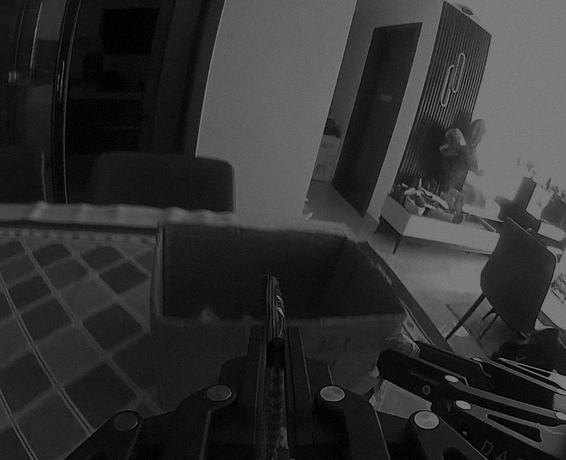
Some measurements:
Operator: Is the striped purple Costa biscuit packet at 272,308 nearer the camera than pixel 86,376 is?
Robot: yes
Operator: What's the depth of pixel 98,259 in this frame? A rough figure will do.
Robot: 46 cm
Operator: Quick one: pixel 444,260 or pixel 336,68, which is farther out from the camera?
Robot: pixel 444,260
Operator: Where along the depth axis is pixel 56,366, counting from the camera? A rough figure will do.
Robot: 26 cm
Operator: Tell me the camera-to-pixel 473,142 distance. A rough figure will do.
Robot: 239 cm
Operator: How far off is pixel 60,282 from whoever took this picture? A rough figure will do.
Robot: 38 cm
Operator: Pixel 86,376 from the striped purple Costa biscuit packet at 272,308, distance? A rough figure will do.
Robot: 29 cm
